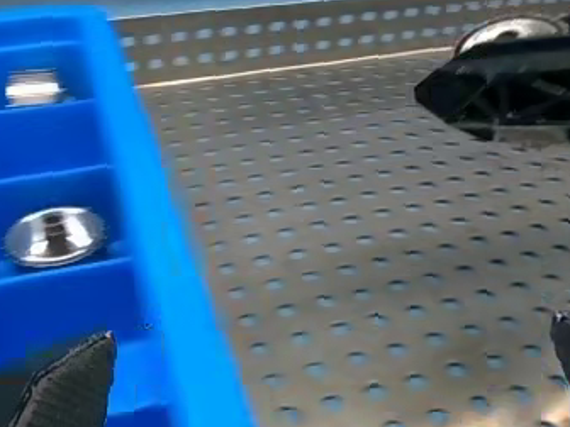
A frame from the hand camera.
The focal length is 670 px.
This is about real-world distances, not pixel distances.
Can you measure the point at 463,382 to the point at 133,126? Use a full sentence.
Between the point at 463,382 and the point at 133,126, the distance is 16.6 centimetres.
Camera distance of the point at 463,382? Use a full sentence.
The scene depth at the point at 463,382 is 27.4 centimetres.
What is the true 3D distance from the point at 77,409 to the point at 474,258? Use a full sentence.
Measured point to point, the point at 77,409 and the point at 474,258 are 28.3 centimetres apart.
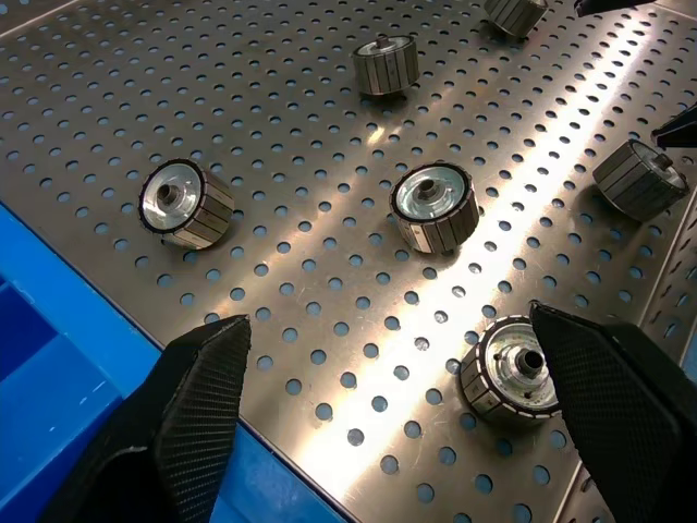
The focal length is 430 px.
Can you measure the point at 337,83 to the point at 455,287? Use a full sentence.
Between the point at 337,83 and the point at 455,287, the distance is 17.3 centimetres.
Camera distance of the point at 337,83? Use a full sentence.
The scene depth at the point at 337,83 is 30.3 centimetres.
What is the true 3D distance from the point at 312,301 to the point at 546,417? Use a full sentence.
Measured point to point, the point at 312,301 and the point at 546,417 are 11.5 centimetres apart.
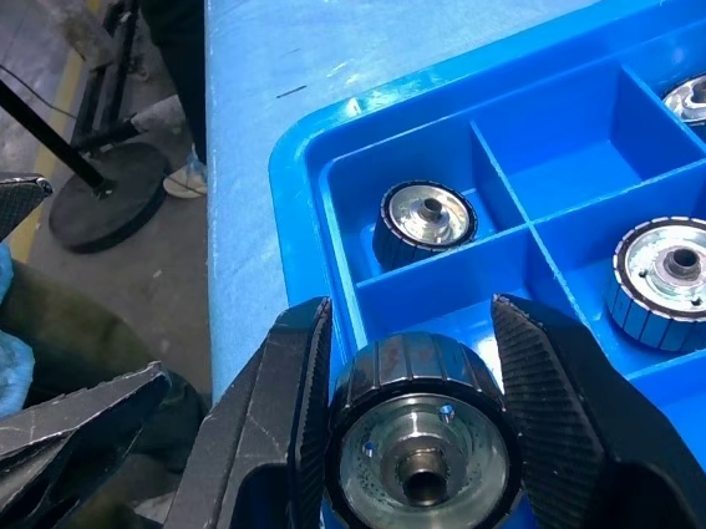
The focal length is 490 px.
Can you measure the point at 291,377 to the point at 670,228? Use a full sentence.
Between the point at 291,377 and the point at 670,228, the distance is 12.8 centimetres.
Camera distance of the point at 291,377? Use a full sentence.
The scene depth at the point at 291,377 is 7.1 centimetres.
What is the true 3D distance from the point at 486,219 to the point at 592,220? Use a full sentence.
Measured point to point, the point at 486,219 and the point at 592,220 are 4.3 centimetres apart.
